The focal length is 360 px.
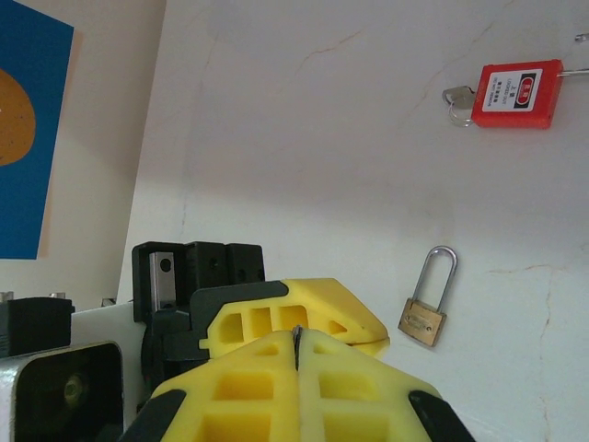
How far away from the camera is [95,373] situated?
0.11m

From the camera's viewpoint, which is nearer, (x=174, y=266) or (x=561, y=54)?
(x=174, y=266)

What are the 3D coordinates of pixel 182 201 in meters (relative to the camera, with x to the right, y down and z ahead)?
(-0.168, -0.030, 0.552)

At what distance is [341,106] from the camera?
35.8 centimetres

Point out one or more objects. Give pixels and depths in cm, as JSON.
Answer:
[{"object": "brass padlock", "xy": [424, 319], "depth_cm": 27.0}, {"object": "red padlock", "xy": [515, 94], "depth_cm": 23.3}]

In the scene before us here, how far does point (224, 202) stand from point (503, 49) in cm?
34.1

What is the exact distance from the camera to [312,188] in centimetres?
37.3

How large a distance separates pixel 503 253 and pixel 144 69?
2.336 ft

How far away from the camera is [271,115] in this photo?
0.43 meters

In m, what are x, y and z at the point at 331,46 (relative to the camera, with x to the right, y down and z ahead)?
(0.041, -0.183, 0.377)

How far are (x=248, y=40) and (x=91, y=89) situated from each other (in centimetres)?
34.9

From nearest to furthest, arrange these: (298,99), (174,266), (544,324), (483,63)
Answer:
(174,266) → (544,324) → (483,63) → (298,99)

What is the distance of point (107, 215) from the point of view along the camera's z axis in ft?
2.29

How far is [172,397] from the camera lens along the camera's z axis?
6.1 centimetres

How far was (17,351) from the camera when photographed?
97 millimetres

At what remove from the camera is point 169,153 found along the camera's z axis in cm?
59.7

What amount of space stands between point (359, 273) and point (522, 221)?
13.4cm

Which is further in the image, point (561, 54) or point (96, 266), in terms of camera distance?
point (96, 266)
